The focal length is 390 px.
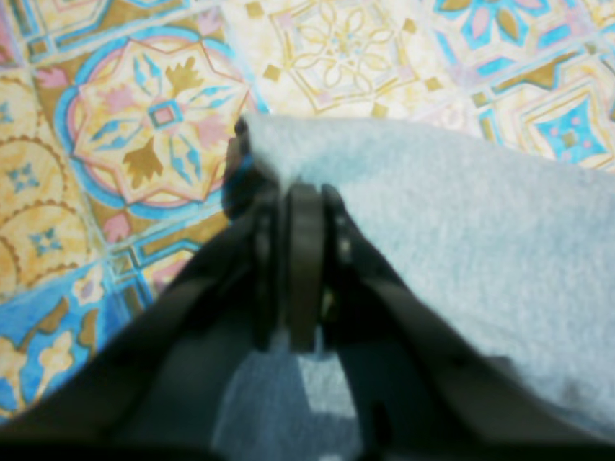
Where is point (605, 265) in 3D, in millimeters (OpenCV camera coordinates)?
(128, 15, 171)

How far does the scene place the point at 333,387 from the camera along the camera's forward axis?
0.493ft

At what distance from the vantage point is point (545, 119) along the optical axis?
0.639ft

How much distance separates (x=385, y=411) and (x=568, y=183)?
5.77 inches

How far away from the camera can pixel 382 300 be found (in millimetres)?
75

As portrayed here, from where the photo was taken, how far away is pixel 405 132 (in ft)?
0.54

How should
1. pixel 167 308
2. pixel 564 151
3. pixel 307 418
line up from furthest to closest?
pixel 564 151
pixel 307 418
pixel 167 308

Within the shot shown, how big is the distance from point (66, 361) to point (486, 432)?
6.15 inches

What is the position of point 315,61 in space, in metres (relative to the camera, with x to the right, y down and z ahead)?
(0.004, -0.079, 0.185)

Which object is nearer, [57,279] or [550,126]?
[57,279]

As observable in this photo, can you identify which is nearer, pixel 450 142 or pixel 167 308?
pixel 167 308

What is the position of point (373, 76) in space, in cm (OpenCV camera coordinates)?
(3.1, -7.3, 18.7)

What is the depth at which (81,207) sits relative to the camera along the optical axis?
0.16 m

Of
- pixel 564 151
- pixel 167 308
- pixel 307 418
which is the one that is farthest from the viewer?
pixel 564 151

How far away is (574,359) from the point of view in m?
0.17

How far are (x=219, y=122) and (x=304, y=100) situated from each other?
40 mm

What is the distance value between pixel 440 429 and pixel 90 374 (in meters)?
0.05

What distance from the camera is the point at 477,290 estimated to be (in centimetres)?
16.6

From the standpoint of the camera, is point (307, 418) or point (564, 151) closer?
point (307, 418)

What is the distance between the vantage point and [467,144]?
17.0 cm

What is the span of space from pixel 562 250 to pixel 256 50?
0.16 meters

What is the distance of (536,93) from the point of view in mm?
197

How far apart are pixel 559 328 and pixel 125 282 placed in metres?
0.18
